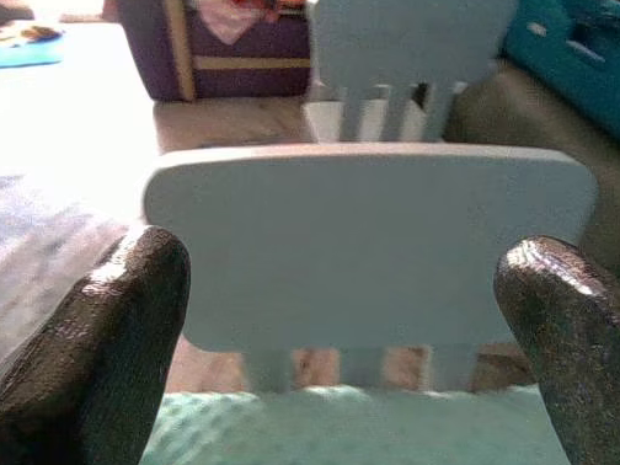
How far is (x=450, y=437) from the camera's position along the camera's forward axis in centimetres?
40.5

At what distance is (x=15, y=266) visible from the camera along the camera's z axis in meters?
1.197

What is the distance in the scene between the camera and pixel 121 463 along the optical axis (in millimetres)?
72

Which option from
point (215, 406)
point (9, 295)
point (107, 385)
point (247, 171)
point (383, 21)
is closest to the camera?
point (107, 385)

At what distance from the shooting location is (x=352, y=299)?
449 mm

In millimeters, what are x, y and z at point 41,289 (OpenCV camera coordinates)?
(-620, 131, 1142)

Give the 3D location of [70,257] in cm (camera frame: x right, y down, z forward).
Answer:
(-59.3, 6.2, 122.7)

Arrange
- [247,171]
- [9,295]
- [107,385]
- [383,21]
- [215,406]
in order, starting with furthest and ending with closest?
[9,295], [383,21], [215,406], [247,171], [107,385]

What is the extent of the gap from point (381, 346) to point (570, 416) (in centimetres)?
40.8

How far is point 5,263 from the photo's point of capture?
120.4cm

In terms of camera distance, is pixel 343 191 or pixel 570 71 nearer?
pixel 343 191

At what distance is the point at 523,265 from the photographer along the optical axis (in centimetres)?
9.4

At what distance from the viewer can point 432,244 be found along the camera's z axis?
427 mm

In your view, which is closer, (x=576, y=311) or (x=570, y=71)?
(x=576, y=311)

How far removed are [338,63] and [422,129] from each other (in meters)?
0.260

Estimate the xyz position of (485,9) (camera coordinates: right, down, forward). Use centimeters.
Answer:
(31.5, -40.2, 87.4)

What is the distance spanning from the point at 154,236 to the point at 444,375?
45.9cm

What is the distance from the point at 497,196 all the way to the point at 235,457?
30.0 cm

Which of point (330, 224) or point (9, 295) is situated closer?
point (330, 224)

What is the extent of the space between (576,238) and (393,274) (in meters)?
0.165

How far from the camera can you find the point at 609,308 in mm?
71

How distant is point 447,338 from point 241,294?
8.07 inches

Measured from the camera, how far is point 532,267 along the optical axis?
0.301 feet
